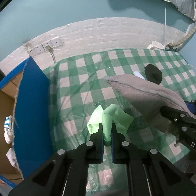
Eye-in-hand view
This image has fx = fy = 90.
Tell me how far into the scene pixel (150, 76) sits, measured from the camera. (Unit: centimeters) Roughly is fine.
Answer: 24 cm
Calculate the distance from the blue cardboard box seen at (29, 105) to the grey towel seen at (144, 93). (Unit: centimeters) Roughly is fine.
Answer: 21 cm
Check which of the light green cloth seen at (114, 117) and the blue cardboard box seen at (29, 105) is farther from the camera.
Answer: the blue cardboard box
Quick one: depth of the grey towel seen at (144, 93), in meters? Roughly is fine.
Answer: 0.13 m
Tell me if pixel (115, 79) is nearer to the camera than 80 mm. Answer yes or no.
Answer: no
